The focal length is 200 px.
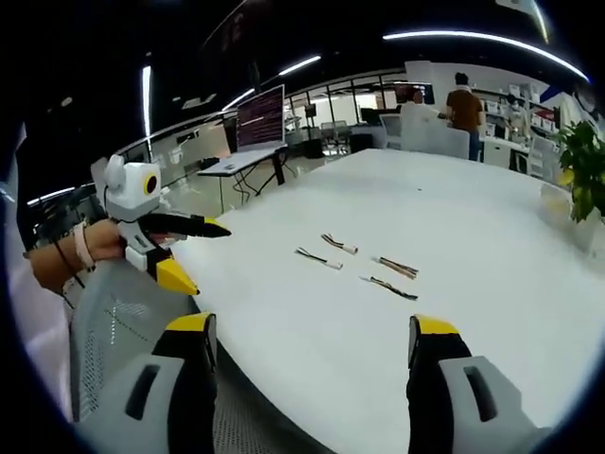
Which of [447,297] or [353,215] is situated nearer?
[447,297]

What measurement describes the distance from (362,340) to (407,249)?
19.1 cm

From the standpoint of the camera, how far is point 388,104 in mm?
4008

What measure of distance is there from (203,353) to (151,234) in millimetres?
227

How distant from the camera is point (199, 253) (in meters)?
0.44

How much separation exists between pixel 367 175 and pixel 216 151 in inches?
216.54

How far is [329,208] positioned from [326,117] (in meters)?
5.45

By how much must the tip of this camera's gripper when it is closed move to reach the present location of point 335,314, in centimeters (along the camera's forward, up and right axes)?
(11.6, -5.5, 2.2)

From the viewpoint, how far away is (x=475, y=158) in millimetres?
1067

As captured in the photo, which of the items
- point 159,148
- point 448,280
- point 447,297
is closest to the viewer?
point 447,297

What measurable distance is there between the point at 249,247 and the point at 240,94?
5.76m

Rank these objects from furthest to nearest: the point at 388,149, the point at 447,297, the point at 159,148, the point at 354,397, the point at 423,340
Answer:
the point at 159,148, the point at 388,149, the point at 447,297, the point at 354,397, the point at 423,340

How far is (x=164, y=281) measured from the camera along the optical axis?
0.16 m

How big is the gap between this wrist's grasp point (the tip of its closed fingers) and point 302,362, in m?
0.12

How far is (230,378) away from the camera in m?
0.18

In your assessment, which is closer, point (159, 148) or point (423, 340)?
point (423, 340)

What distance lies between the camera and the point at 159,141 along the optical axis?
3996 millimetres

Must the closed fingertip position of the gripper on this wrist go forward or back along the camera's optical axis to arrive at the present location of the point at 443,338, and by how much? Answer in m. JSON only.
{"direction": "back", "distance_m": 0.054}

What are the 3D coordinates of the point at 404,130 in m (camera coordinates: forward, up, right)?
(1.071, 0.638, 0.608)

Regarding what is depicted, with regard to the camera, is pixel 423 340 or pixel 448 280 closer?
pixel 423 340

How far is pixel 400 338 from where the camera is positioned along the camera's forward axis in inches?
7.53

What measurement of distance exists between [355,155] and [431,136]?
501 mm

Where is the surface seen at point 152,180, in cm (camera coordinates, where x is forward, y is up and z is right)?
(18.7, 6.2, -19.7)

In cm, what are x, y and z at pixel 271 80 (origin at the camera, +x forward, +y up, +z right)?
(410.9, 391.5, -99.5)

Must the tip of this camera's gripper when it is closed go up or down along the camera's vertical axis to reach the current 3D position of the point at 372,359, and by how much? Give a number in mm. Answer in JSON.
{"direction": "down", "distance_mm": 87}

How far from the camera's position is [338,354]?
0.19 m

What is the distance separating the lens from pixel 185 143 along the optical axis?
4439 millimetres
